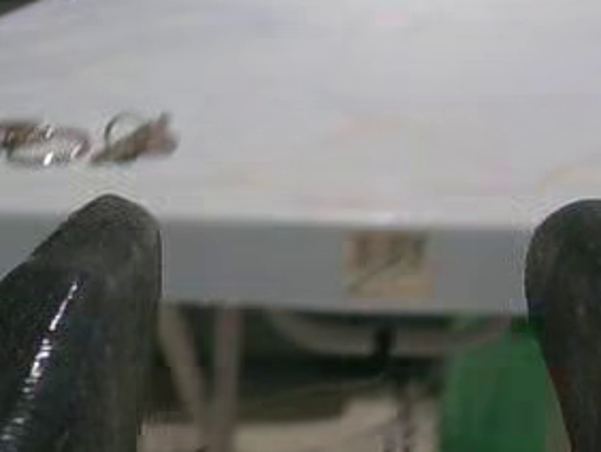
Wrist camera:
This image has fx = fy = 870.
more distant of the spot at pixel <271, 241> / the spot at pixel <192, 184> ... the spot at pixel <192, 184>
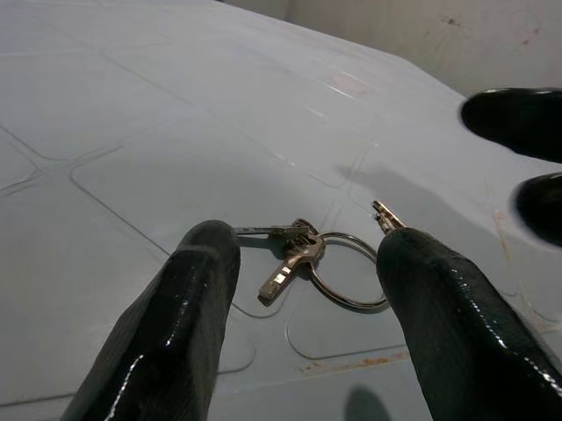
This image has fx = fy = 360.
more distant of the spot at pixel <182, 86> / the spot at pixel <469, 124> ... the spot at pixel <182, 86>
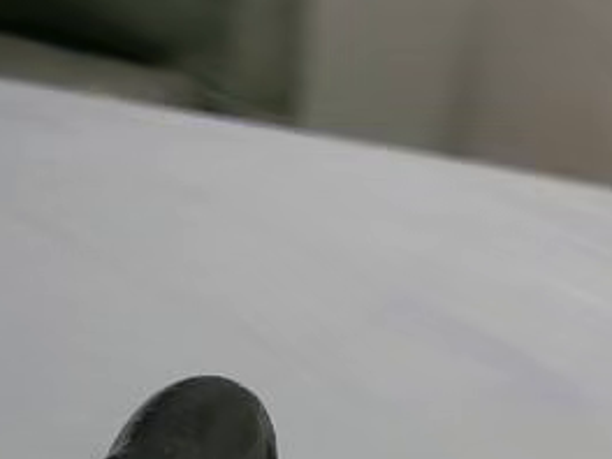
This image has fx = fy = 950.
more distant of the spot at pixel <330, 177> / the spot at pixel <395, 348> ... the spot at pixel <330, 177>
